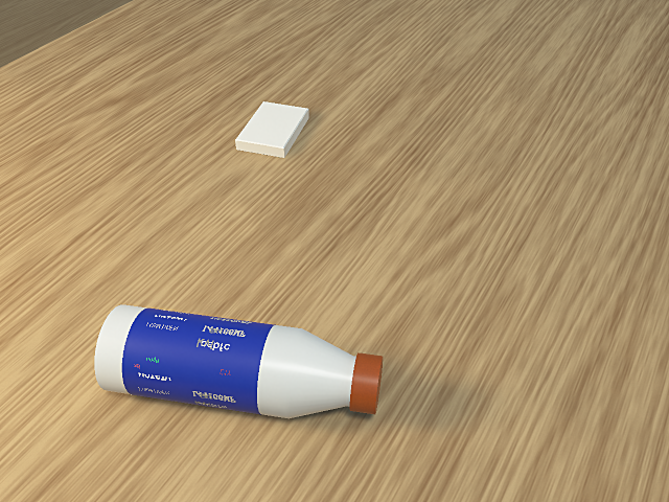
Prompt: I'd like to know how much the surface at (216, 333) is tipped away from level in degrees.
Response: 3

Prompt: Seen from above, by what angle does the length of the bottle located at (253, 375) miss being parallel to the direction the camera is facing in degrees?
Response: 79

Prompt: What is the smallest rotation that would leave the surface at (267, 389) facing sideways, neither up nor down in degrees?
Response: 30

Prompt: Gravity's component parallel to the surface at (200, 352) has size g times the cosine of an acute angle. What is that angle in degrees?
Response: 63

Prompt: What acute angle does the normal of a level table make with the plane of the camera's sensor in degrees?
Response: 44

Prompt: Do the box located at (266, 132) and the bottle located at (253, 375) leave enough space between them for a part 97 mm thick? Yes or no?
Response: Yes.

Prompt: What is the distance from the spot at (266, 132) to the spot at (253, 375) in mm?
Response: 263

